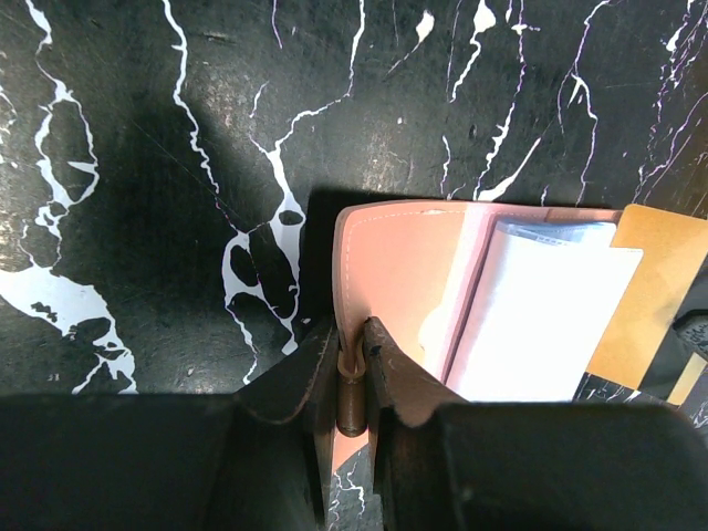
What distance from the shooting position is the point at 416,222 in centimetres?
14.3

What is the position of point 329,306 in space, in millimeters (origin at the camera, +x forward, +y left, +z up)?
(148, 9, -13)

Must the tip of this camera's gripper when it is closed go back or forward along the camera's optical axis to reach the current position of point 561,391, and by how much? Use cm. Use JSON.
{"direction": "forward", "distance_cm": 4.4}

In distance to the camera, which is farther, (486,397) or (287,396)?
(486,397)

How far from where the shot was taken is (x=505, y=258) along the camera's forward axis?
0.530ft

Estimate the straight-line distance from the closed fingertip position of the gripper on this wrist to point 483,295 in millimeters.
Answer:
58

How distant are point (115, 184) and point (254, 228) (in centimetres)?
3.7

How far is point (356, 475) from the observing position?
19.8 cm

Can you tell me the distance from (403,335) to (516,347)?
0.05 m

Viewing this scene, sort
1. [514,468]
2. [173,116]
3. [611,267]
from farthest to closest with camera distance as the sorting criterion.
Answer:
[611,267] → [173,116] → [514,468]

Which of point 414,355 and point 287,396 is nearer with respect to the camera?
point 287,396

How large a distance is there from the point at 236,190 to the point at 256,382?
0.05 meters

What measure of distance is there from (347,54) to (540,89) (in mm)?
75

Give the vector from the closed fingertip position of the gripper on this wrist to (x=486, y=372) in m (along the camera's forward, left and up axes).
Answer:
(0.032, -0.057, -0.024)

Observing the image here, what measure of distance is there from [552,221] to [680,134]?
8.3 centimetres

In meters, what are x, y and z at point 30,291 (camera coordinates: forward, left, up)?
(0.104, 0.079, -0.005)

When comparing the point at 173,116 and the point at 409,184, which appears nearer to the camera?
the point at 173,116

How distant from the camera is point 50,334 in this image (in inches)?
4.34

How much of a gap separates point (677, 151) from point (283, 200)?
0.635 ft

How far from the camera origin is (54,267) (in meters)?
0.10

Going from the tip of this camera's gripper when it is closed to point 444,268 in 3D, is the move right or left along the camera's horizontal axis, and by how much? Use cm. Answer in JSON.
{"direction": "right", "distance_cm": 3.5}

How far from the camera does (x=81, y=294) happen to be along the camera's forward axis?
109 mm

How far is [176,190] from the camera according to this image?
0.358 feet

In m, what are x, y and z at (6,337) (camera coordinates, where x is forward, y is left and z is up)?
(0.106, 0.087, -0.017)

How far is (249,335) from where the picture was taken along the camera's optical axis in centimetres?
13.8

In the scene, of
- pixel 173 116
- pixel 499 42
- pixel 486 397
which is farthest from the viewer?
pixel 486 397

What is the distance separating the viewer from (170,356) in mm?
129
